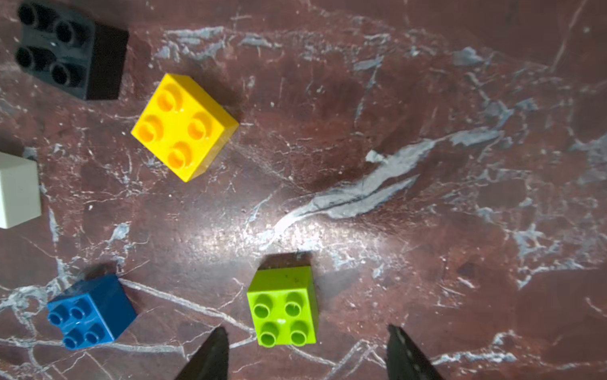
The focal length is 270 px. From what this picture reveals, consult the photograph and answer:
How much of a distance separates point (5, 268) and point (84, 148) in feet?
0.360

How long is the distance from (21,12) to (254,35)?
9.3 centimetres

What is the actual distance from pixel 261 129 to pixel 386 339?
13.4 centimetres

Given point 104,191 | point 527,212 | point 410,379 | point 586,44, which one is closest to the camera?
point 410,379

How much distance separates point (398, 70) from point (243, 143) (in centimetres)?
8.0

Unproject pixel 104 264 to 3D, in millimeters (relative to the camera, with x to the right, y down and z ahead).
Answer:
(-125, 43, 171)

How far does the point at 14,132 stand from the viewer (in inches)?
5.99

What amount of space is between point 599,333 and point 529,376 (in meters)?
0.042

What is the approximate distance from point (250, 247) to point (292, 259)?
0.080 ft

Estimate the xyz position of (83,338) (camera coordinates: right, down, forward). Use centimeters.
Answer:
(-13.1, 8.2, 16.3)

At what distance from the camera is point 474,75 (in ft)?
0.380

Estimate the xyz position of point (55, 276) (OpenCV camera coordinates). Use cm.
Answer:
(-16.2, 5.3, 17.9)

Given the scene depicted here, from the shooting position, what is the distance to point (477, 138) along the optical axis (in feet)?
0.403

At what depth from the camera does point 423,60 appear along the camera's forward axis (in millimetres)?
117

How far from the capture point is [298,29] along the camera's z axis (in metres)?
0.119

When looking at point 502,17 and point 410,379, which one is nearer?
point 410,379

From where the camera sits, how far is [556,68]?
0.111 m

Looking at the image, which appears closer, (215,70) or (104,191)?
(215,70)

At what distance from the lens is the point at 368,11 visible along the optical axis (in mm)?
114

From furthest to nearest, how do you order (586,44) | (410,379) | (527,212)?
1. (527,212)
2. (586,44)
3. (410,379)

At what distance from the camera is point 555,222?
129 millimetres

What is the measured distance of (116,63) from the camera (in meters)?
0.130

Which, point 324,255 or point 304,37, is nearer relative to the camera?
point 304,37
